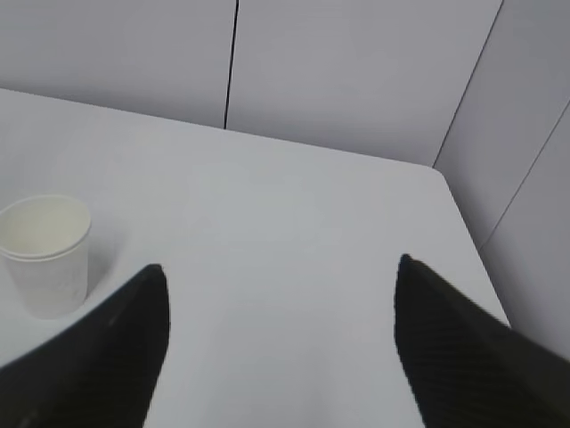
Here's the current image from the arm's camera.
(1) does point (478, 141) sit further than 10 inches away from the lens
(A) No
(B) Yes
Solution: B
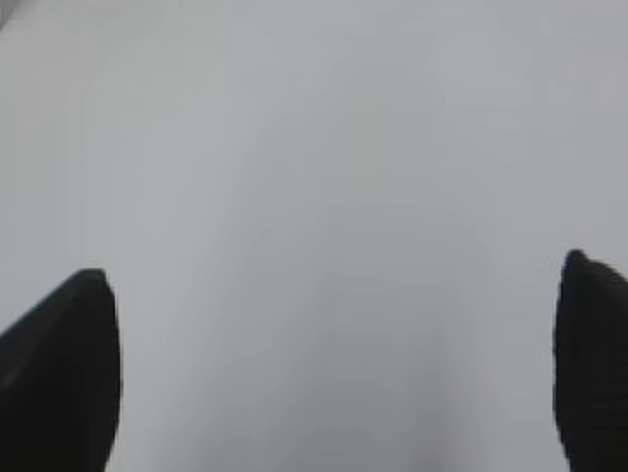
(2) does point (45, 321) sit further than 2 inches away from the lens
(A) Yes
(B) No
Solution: A
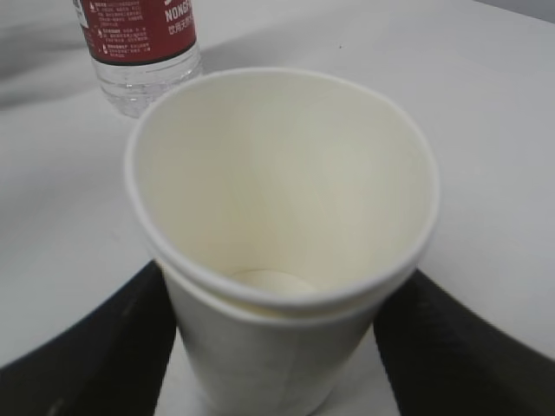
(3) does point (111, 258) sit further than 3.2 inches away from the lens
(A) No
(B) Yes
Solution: B
